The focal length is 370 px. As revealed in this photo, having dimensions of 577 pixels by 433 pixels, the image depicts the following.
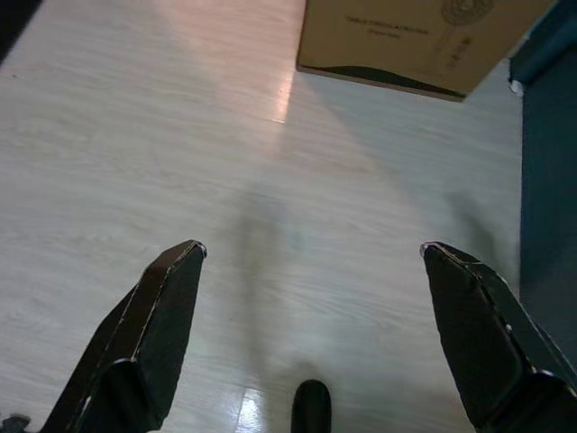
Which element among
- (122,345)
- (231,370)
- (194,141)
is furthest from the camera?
(194,141)

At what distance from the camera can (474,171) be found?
0.845 metres

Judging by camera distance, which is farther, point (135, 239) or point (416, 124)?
point (416, 124)

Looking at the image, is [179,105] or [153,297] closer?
[153,297]

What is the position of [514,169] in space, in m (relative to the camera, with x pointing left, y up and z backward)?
(-0.524, 0.107, -0.855)

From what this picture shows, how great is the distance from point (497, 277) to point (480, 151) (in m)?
0.892

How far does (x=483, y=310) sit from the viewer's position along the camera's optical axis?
79 millimetres

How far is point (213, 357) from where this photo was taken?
622 millimetres

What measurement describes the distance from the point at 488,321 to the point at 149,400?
0.072 metres

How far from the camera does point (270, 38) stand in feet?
3.008

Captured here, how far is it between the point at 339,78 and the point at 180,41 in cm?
39.7

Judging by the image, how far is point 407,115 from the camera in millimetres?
880

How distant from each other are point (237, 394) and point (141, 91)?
675 millimetres

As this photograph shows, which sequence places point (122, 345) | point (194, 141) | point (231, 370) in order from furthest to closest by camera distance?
point (194, 141)
point (231, 370)
point (122, 345)

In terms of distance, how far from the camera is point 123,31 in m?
0.890

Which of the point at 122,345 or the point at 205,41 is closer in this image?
the point at 122,345

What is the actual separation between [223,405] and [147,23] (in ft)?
2.880

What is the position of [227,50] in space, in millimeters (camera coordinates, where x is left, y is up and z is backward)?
(154, 402, -892)

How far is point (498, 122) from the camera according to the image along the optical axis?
2.934ft

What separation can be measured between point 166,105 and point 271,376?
61.7cm

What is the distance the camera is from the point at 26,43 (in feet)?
2.811

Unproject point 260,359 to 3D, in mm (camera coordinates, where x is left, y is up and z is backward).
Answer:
(53, -247, -627)

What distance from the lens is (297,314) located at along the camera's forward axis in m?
0.659
